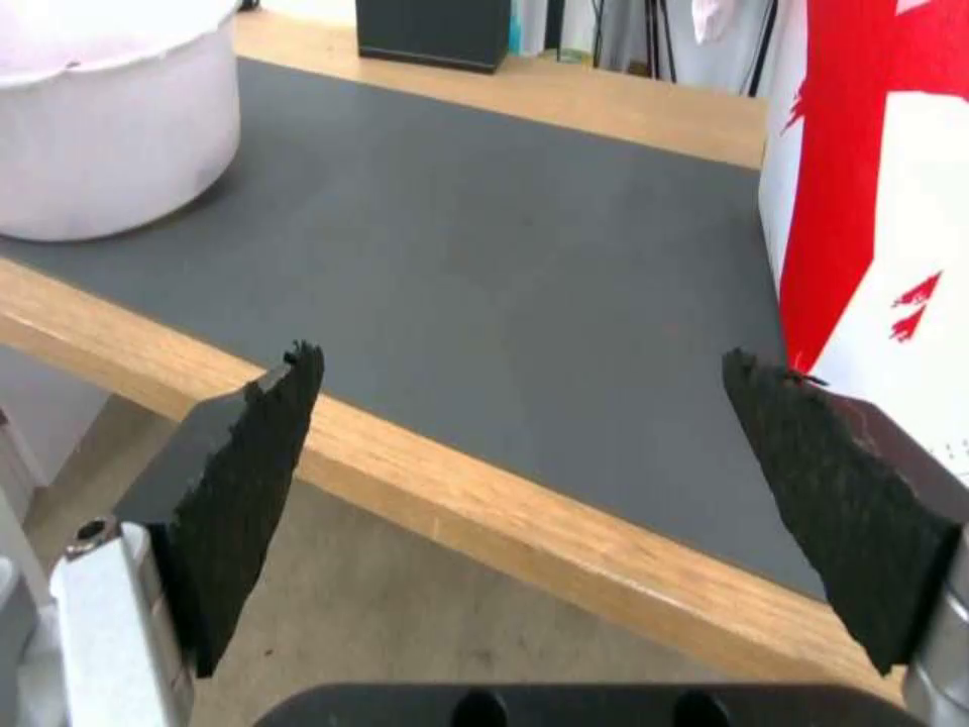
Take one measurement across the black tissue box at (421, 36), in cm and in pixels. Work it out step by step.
Physical size ≈ 21.5 cm
Endpoints: (357, 36), (508, 36)
Size in the image = 508 − 357 = 151 px
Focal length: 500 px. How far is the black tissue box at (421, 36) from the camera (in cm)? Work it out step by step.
Distance = focal length × physical size / size in the image = 500 × 21.5 / 151 = 71.2 cm
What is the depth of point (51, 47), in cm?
45.6
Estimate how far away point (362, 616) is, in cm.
99.3
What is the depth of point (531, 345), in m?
0.30
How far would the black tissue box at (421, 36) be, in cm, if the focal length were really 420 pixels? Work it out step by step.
Distance = focal length × physical size / size in the image = 420 × 21.5 / 151 = 59.8 cm
